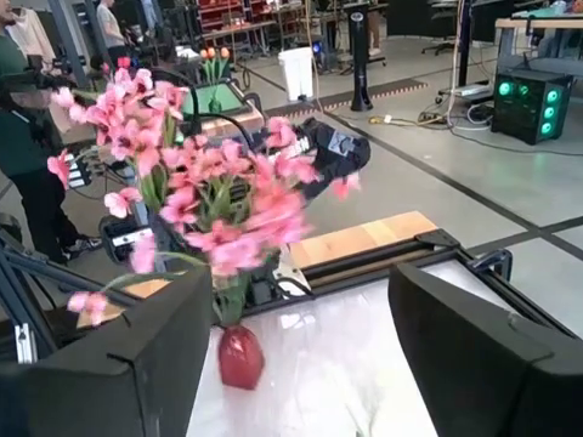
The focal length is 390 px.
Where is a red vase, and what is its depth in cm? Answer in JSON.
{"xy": [236, 356], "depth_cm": 54.8}
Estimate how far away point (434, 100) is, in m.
4.41
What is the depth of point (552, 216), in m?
2.23
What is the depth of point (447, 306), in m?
0.08
